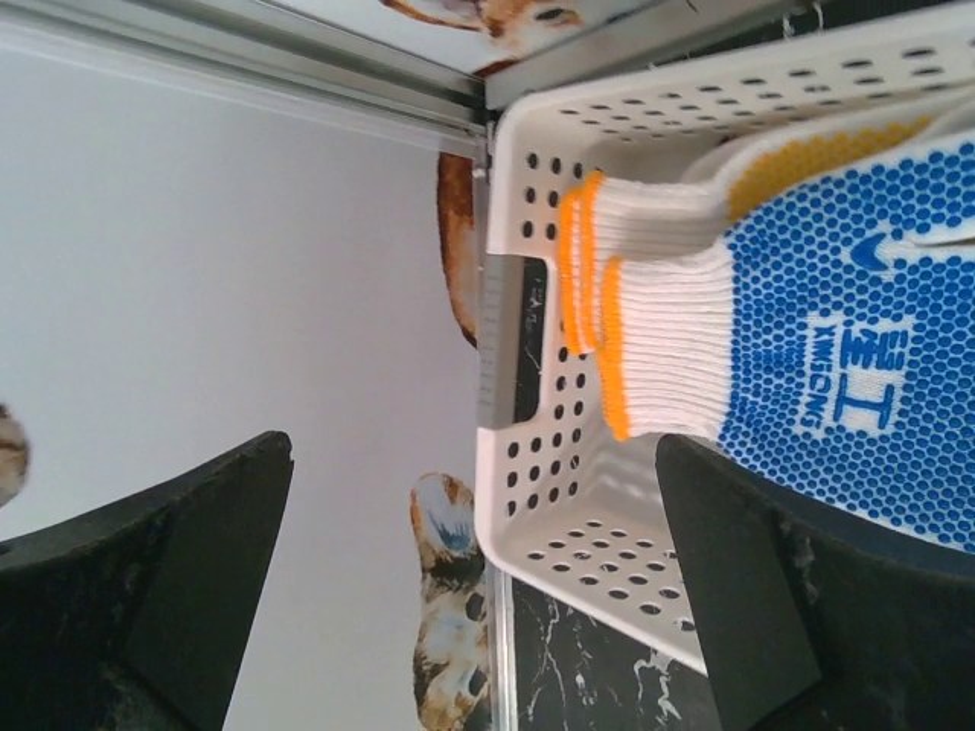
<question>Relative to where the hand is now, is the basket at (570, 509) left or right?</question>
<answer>right</answer>
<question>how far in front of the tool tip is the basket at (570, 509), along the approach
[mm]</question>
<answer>68 mm</answer>
